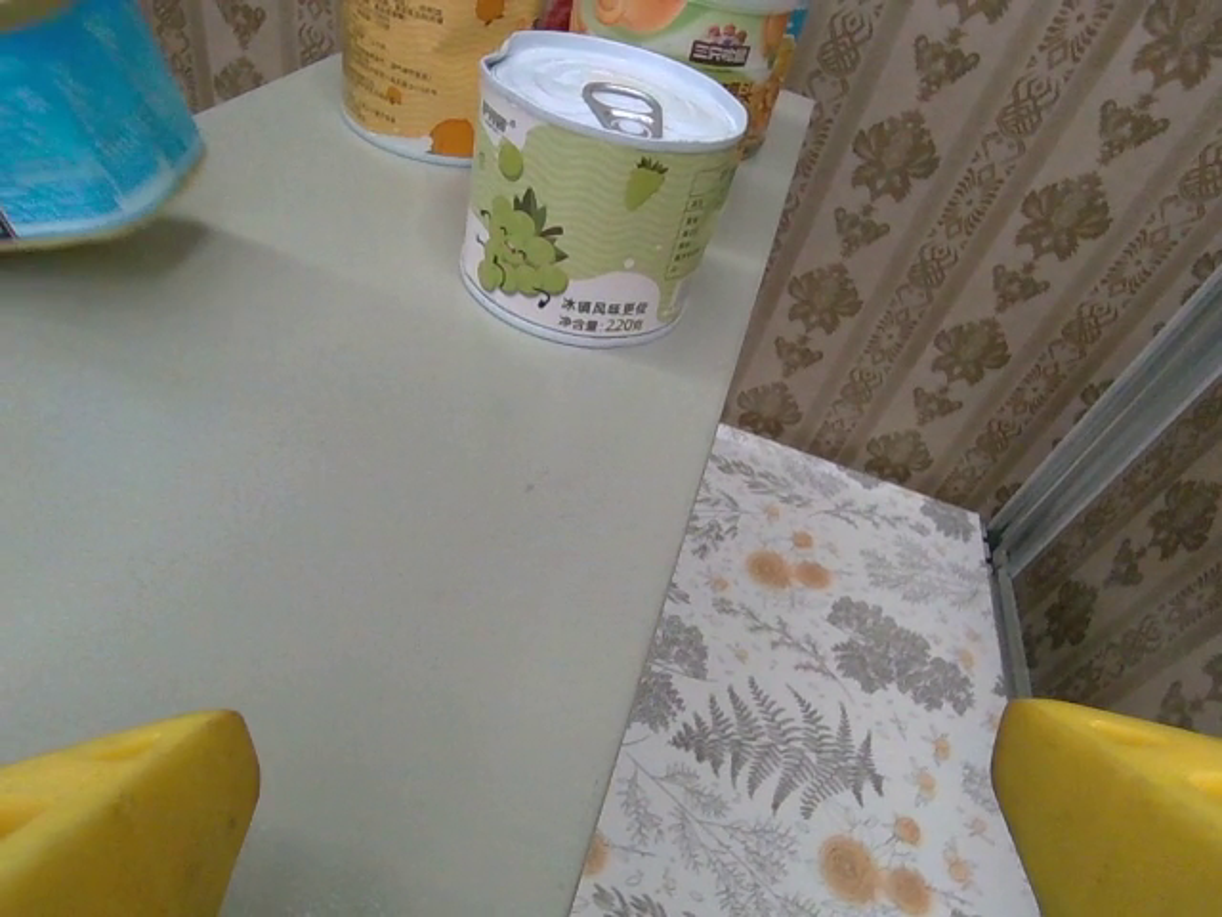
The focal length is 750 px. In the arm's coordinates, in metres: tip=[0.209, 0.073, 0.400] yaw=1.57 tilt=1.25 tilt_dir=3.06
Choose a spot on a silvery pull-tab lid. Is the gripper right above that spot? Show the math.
Silvery pull-tab lid: pixel (625, 109)
Going straight down, the gripper lands at: (570, 852)
Error right in the picture ~ -0.001 m
Error up in the picture ~ 0.159 m
Picture right, in the arm's axes = (cos(yaw), sin(yaw)) = (cos(1.57), sin(1.57)) = (0.001, 1.000)
Picture up, in the arm's axes = (-sin(yaw), cos(yaw)) = (-1.000, 0.001)
Move = error right * picture right + error up * picture up = -0.001 * (0.001, 1.000) + 0.159 * (-1.000, 0.001) = (-0.159, -0.001) m
New position = tip + move = (0.209, 0.073) + (-0.159, -0.001) = (0.050, 0.072) m
Distance to move = sqrt((-0.159)**2 + (-0.001)**2) = 0.159 m
Lined up (within 0.02 m)? 0.159 >= 0.02, so no
